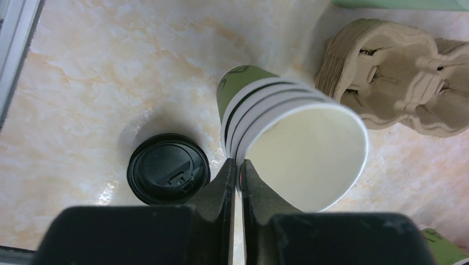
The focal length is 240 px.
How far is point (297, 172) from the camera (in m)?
0.188
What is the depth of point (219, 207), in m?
0.075
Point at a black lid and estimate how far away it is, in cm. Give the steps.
Position in the image: (168, 170)
Edge pixels: (128, 170), (208, 167)
Apparent size = √((208 − 128)² + (170 − 167)²) = 80 px
Real size ≈ 8.9 cm
Depth = focal length × real size ÷ apparent size = 240 × 8.9 ÷ 80 = 26.7 cm
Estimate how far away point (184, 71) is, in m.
0.259
